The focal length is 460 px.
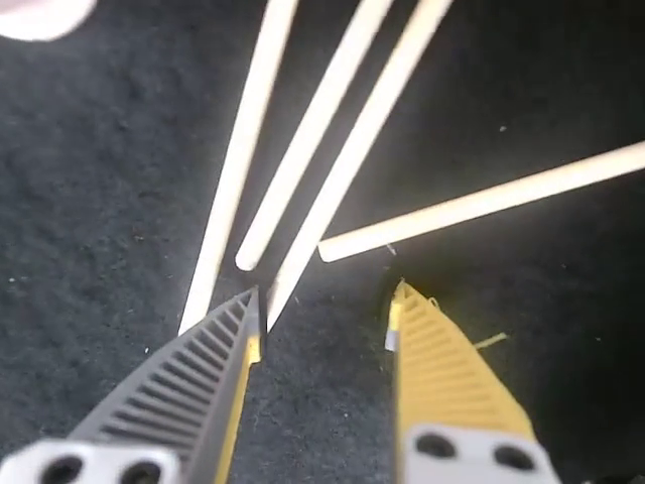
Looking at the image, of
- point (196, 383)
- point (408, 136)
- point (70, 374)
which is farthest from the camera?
point (70, 374)

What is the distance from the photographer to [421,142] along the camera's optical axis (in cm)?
11.4

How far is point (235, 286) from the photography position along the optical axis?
13.3 cm

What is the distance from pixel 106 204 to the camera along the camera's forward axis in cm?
12.5

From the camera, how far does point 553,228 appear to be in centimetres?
11.9

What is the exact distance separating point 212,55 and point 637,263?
4.77 inches

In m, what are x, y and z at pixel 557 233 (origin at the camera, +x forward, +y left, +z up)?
(0.119, -0.064, 0.001)

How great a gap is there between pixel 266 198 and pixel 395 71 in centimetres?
4.5

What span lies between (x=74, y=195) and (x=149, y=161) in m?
0.024

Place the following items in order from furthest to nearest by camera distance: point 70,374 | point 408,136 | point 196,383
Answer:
point 70,374 → point 408,136 → point 196,383

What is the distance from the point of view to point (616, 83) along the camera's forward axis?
0.349ft

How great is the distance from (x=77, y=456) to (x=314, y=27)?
0.097m

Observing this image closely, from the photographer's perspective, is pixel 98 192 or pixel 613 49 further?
pixel 98 192

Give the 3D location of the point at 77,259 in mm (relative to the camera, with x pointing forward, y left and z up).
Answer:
(132, 67, -7)

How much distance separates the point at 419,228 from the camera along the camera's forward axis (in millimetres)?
121

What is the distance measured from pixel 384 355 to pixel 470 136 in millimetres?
67

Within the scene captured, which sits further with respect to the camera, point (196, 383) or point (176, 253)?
point (176, 253)

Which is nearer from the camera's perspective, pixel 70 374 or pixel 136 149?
pixel 136 149

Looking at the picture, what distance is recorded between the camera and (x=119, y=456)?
7.1 cm

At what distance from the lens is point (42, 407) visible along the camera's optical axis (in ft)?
0.504

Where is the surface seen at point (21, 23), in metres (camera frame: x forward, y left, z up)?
(0.109, 0.069, 0.051)

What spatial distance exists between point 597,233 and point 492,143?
37mm

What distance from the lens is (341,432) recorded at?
148 millimetres
